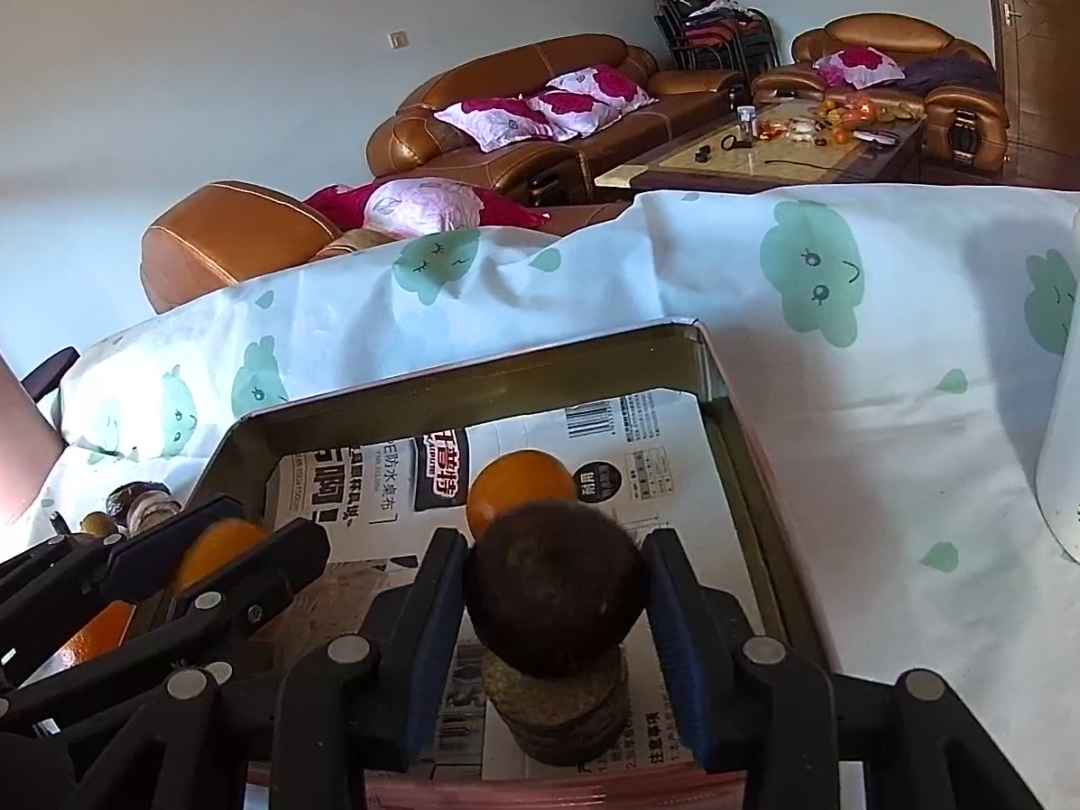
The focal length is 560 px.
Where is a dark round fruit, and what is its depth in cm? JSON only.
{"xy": [556, 584], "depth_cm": 10.1}
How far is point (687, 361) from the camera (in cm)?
20.5
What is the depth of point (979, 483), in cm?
15.3
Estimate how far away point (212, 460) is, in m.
0.197
